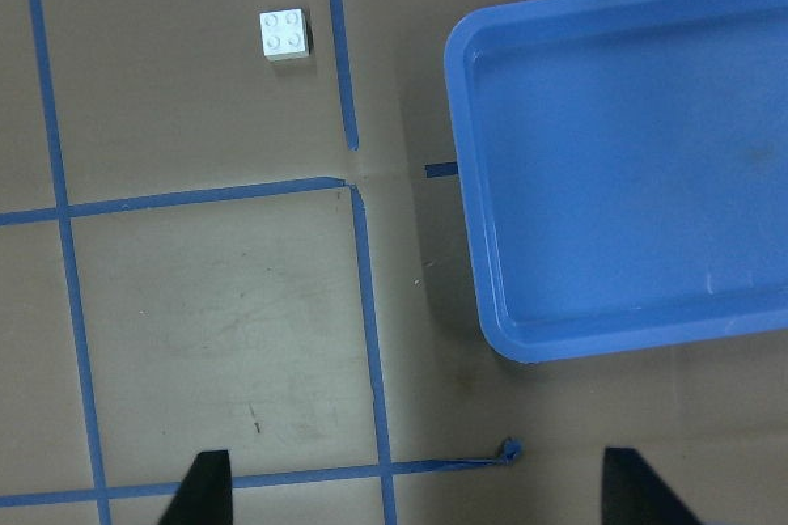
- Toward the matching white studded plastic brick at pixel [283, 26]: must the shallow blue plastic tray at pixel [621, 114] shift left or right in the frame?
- Left
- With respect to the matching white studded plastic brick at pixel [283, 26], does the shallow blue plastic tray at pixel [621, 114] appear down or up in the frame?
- Down
